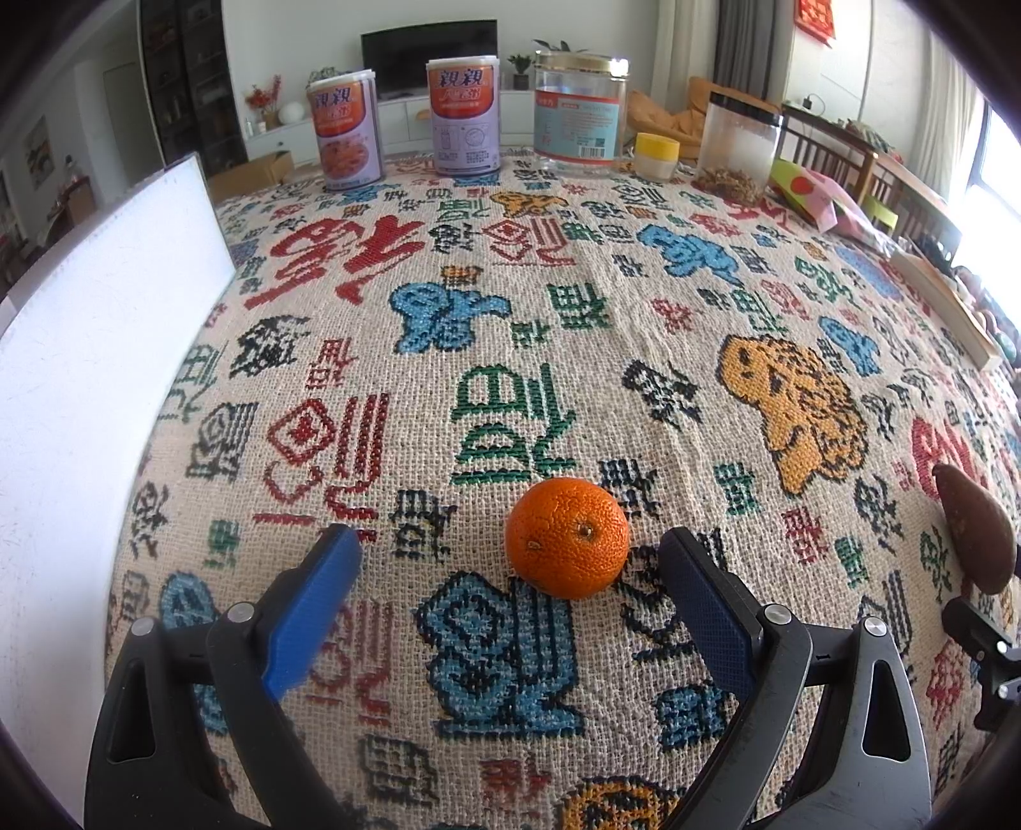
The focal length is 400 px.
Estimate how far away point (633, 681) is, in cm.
8.8
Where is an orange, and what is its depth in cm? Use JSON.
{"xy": [565, 534], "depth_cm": 9.2}
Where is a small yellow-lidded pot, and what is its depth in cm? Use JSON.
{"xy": [657, 154], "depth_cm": 30.0}
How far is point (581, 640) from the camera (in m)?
0.10
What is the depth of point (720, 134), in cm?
27.7
